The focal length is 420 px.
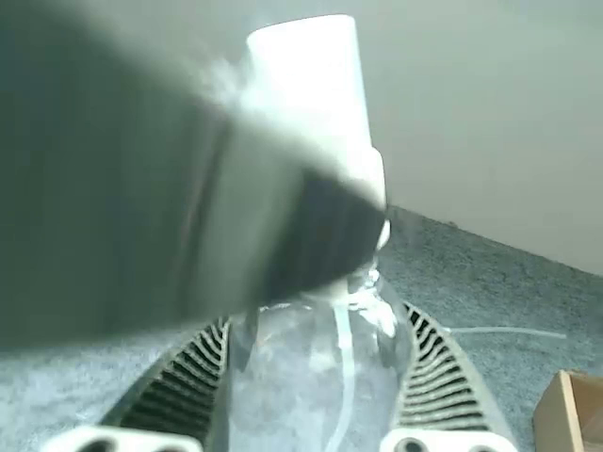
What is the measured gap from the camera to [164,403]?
0.264 ft

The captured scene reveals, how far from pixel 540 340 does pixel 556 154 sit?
17.5 cm

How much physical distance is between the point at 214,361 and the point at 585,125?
0.403 m

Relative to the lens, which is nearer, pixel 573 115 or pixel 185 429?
pixel 185 429

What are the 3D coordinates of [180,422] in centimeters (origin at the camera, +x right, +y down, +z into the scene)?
(-2.5, 3.6, 7.9)

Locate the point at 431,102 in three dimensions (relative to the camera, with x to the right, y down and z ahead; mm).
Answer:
(116, -121, 415)

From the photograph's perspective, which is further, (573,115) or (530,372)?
(573,115)

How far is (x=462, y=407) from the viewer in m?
0.077

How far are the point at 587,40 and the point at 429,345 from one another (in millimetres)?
372

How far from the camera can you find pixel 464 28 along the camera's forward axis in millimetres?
378

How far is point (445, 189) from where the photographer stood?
0.448 m

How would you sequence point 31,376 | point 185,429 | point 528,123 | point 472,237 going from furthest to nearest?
point 472,237
point 528,123
point 31,376
point 185,429

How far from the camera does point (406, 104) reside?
1.394ft

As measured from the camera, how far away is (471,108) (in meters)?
0.405

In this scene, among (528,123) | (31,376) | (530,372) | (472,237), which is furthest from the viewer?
(472,237)

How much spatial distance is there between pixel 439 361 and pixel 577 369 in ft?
0.950

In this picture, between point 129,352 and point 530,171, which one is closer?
point 129,352

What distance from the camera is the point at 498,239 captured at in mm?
449

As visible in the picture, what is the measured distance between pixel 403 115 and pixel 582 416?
0.296m

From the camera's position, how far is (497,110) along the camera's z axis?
39.7 cm

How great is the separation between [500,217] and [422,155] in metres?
0.102

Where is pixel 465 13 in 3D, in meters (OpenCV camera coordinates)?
(0.134, -0.187, 0.373)

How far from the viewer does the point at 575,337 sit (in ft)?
1.118
